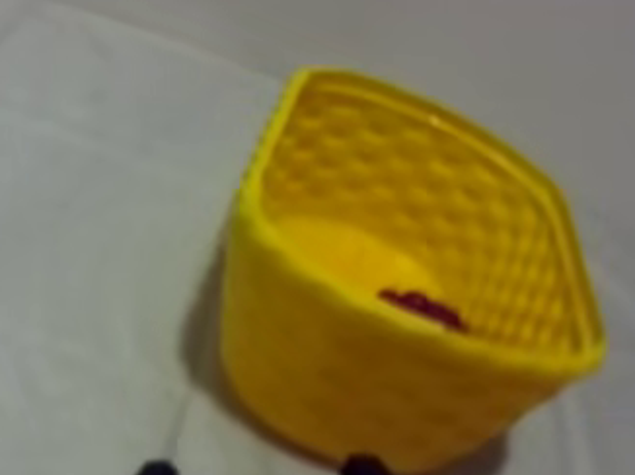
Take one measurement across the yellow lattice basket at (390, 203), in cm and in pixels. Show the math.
Physical size ≈ 16.0 cm
Opposite edges: (234, 214), (581, 374)
Apparent size = √((581 - 234)² + (374 - 214)²) = 382 px
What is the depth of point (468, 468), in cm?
39.1
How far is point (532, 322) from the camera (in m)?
0.403
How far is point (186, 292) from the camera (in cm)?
41.2
